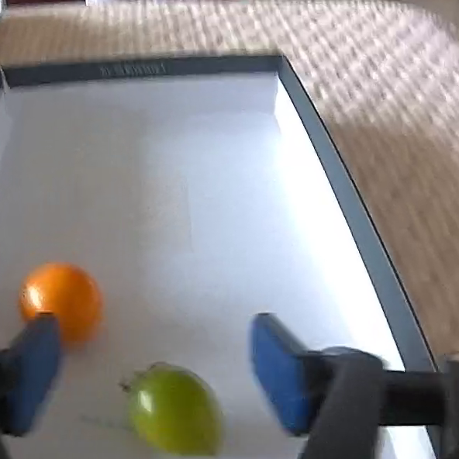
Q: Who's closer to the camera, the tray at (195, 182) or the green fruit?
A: The green fruit
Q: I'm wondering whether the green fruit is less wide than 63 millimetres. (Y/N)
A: Y
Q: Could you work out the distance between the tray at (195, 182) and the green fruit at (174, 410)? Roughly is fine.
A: About 149 millimetres
